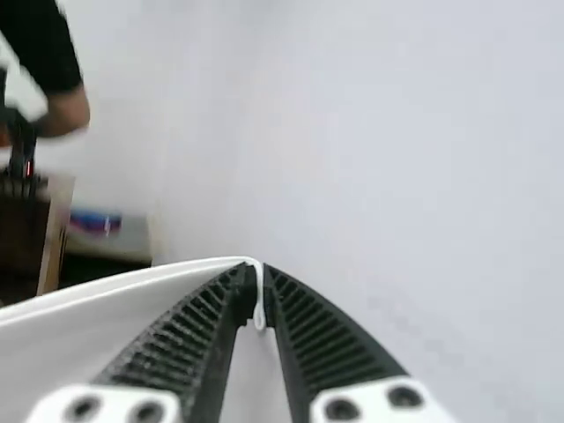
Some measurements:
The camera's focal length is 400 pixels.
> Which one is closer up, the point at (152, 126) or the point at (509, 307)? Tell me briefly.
the point at (509, 307)
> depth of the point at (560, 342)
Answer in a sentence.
I'd say 14.1 in.
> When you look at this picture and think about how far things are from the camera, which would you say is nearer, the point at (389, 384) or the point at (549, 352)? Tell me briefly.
The point at (389, 384).
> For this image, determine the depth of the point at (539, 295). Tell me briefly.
Roughly 14.9 in from the viewpoint.
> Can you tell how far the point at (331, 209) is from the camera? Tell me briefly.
24.5 in.
